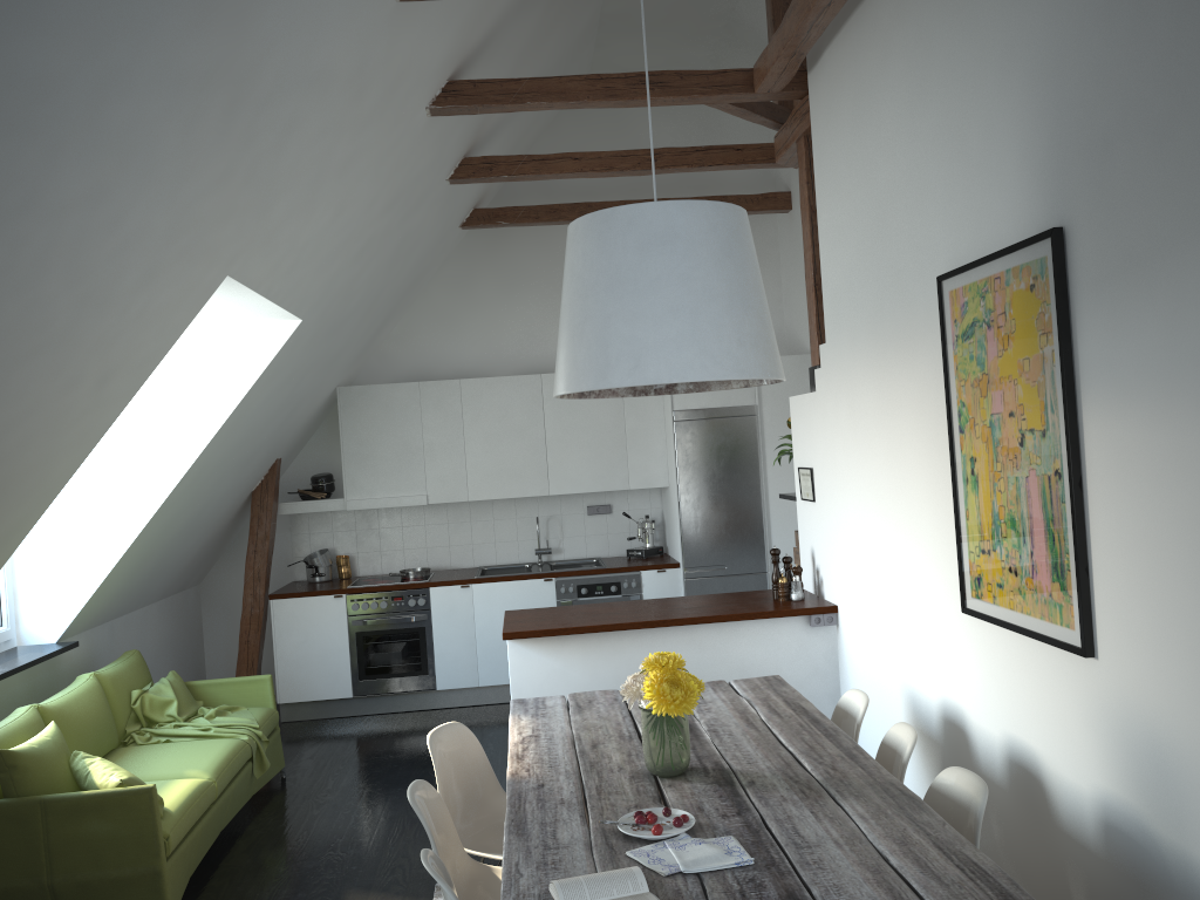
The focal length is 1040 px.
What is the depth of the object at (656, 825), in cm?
271.3
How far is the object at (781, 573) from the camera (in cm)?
557.2
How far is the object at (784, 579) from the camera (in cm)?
548.8
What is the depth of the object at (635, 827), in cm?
270.3
